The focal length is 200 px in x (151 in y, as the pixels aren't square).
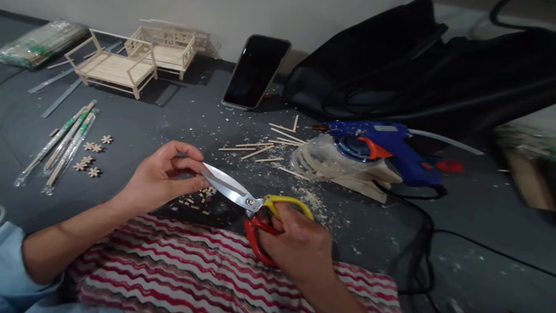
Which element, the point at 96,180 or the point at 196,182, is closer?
the point at 196,182

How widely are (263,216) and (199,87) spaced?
14.48 inches

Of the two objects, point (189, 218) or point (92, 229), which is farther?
point (189, 218)

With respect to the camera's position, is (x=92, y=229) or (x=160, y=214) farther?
(x=160, y=214)

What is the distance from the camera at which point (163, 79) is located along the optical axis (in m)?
0.381

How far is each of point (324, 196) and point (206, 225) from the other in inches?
8.25

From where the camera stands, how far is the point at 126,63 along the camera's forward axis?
1.018 feet

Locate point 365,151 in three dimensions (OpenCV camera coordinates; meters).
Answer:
(0.100, -0.009, 0.316)

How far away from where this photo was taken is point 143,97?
34.1 centimetres

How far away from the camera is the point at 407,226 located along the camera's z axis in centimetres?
43.9

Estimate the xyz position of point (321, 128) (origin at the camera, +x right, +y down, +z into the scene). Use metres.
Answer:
(0.049, -0.046, 0.283)

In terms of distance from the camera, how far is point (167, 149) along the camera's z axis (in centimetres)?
19.8

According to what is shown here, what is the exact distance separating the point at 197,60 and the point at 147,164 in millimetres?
419

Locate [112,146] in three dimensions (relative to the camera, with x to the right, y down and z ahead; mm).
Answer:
(-283, -21, 270)

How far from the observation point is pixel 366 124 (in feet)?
0.992

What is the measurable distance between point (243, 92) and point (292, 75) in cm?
12.3

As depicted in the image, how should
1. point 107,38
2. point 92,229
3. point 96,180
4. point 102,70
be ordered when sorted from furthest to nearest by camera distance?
point 107,38
point 102,70
point 96,180
point 92,229

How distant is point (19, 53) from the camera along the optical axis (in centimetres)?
22.7

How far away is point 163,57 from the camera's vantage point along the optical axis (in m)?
0.366

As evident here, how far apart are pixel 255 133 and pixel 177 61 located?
279 mm

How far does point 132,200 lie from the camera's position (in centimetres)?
17.6

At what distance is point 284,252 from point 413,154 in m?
0.208

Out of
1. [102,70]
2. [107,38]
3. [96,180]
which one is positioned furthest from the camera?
[107,38]
